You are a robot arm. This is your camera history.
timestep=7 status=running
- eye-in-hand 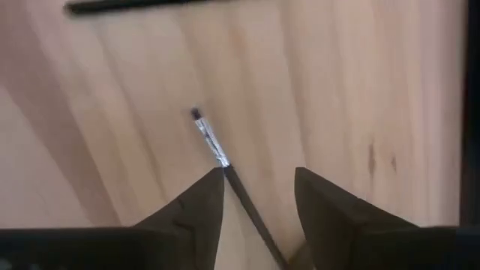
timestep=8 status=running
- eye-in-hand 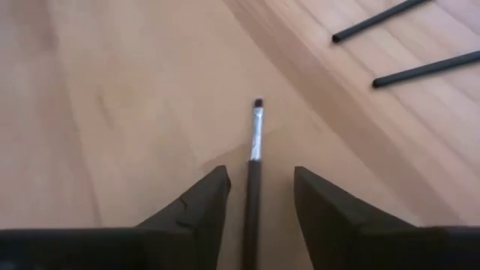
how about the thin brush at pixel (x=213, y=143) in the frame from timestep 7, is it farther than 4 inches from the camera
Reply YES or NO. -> YES
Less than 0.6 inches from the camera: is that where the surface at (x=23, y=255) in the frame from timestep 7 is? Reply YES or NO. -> NO
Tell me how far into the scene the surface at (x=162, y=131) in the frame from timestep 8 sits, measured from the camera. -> 4.1 inches
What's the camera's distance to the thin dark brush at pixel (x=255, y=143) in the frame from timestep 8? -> 4.1 inches
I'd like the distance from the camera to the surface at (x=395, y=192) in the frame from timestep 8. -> 3.9 inches
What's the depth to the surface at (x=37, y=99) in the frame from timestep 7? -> 4.3 inches
